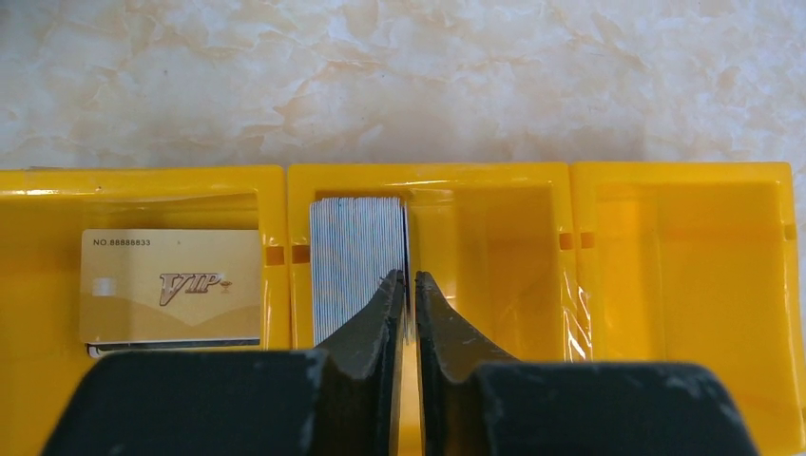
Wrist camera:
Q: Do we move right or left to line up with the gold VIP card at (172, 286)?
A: Left
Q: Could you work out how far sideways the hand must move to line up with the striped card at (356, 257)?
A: 2.0cm to the left
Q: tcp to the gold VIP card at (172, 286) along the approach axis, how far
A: 2.5cm
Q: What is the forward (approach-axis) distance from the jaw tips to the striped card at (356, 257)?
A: 0.9cm
